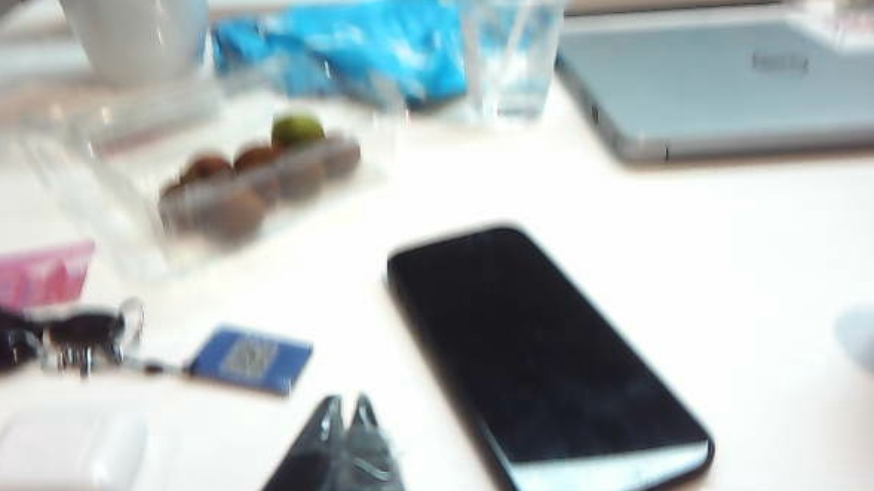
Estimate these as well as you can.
how much do we shift the wrist sideways to center the fingers on the black phone @ 579,426
[centimetres]
7.3 cm right.

For alignment with the blue tag, is a rightward move of the end effector required? Write 1 for yes and 0 for no.
0

Is the gripper going to be short of the blue tag even after moving 32 cm in the direction it points? Write 1 for yes and 0 for no.
0

How much reach is still needed along the approach axis to get level with the black phone @ 579,426, in centimetres?
Roughly 11.3 cm.

